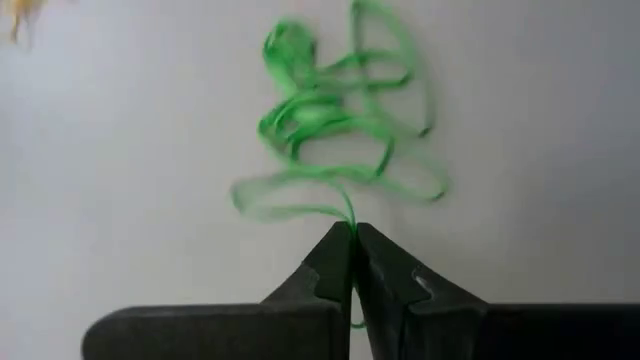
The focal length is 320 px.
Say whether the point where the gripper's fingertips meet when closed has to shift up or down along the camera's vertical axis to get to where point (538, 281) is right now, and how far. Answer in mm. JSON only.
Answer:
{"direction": "down", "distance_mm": 19}

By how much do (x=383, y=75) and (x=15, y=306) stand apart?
28.7 cm

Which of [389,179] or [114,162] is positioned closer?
[389,179]

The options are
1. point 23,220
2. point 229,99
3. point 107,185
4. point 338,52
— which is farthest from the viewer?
point 23,220

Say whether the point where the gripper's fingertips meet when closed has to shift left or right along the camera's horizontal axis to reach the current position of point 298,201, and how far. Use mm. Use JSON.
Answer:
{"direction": "left", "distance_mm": 22}

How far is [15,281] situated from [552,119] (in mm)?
339

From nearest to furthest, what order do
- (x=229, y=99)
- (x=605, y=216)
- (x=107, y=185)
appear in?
(x=605, y=216) → (x=229, y=99) → (x=107, y=185)

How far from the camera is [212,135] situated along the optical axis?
18.8 cm

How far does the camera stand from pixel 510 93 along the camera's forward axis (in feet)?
0.450

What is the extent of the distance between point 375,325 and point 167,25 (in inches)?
9.05

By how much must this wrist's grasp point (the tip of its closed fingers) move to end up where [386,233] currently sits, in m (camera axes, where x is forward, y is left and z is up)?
(0.036, -0.018, -0.003)

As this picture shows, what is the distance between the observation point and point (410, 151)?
0.148 metres

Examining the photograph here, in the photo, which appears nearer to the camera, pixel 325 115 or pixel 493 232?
pixel 493 232

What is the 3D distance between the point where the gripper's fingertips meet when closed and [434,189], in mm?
53

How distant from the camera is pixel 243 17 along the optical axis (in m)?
0.194

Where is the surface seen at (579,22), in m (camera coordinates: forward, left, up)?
(0.132, -0.106, 0.066)

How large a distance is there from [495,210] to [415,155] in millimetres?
40

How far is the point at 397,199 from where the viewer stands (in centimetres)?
14.7

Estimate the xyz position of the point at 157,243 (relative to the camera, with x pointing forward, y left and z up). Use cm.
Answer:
(19.0, 9.8, -3.5)

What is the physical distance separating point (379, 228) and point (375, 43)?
0.092 metres

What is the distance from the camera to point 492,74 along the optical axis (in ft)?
0.462

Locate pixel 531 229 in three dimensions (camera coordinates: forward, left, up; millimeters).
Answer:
(127, -82, -18)

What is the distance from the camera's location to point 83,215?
0.215 meters

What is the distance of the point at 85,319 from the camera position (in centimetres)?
20.0

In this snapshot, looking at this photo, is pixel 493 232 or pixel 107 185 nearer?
pixel 493 232

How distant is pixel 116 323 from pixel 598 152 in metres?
0.158

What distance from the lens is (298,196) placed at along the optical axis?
16.4 centimetres
